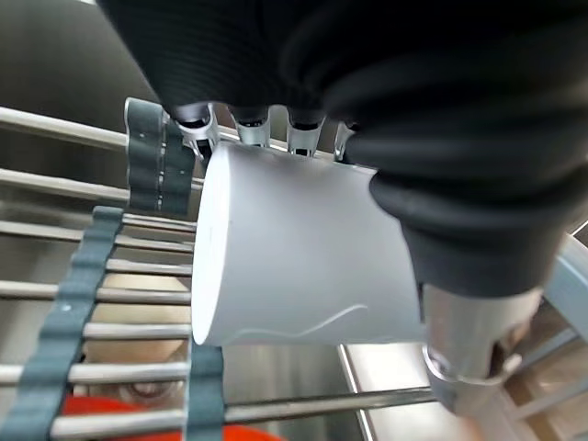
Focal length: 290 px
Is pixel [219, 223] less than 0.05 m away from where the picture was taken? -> no
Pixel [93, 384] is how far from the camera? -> around 0.136 m
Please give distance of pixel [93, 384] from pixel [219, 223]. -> around 0.105 m
